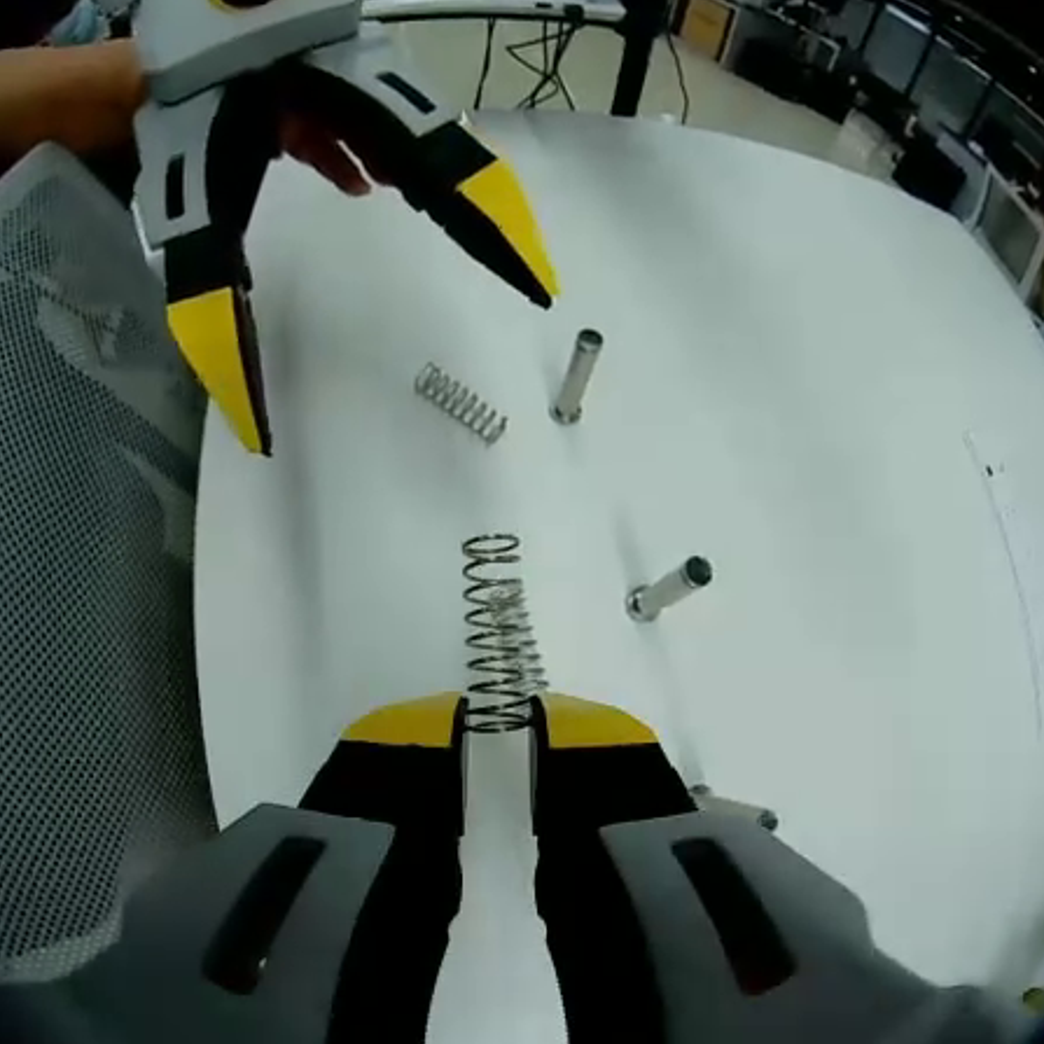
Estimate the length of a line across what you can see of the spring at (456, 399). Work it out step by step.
Physical size ≈ 5.3 cm
Opposite edges: (421, 374), (502, 433)
Size in pixels = sqrt((502 - 421)^2 + (433 - 374)^2) = 100 px
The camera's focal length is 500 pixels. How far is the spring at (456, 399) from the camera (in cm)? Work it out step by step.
Distance = focal length * physical size / size in pixels = 500 * 5.3 / 100 = 26.5 cm
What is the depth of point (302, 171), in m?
0.364
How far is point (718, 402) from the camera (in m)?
0.267
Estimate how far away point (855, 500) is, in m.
0.243
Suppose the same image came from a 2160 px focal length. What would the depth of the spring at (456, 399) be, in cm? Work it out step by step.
Distance = focal length * physical size / size in pixels = 2160 * 5.3 / 100 = 114.5 cm
